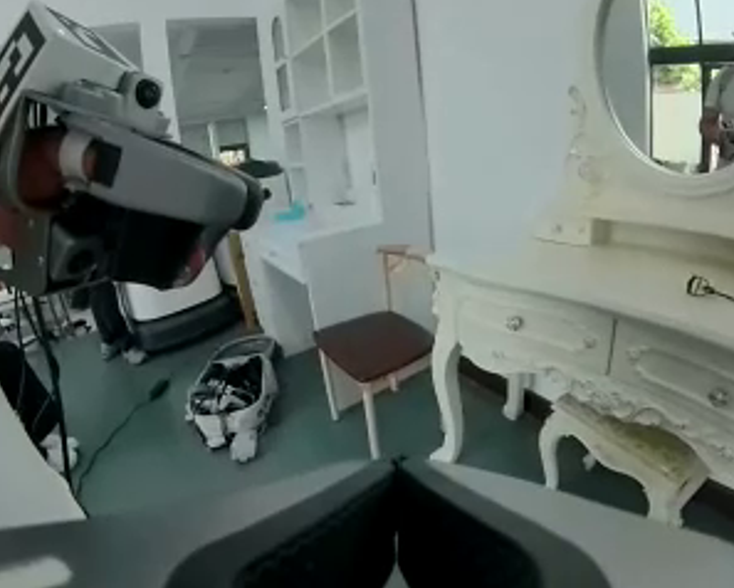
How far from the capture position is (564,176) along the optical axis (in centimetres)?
94.6

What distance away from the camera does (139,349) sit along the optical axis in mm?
2170

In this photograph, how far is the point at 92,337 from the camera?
8.369 feet

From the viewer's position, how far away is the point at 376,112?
132.6cm

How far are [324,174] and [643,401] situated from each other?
6.007 ft

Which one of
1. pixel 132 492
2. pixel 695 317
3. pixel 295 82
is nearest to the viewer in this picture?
pixel 695 317

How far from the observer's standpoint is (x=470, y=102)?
3.970ft

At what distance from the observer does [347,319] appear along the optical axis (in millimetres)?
1473

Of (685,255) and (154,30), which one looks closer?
(685,255)

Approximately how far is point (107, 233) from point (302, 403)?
60.99 inches

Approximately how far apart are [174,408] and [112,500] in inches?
21.79

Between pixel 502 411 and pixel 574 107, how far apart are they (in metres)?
1.138

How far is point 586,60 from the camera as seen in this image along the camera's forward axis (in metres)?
0.776

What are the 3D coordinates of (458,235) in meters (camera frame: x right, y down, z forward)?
(0.373, -0.239, 1.479)

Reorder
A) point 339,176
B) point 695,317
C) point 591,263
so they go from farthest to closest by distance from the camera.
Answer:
point 339,176 → point 591,263 → point 695,317

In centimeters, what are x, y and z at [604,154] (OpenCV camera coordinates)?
(62.4, -37.3, 83.5)

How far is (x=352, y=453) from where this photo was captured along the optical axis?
132.7 cm

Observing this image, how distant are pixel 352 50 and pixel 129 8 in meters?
2.243

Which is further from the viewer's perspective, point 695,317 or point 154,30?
point 154,30

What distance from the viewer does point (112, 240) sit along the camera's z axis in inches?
7.40

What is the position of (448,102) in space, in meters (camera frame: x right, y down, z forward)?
(0.302, -0.735, 1.303)

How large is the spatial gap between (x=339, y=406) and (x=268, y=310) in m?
0.744

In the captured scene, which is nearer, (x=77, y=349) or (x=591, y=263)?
(x=591, y=263)
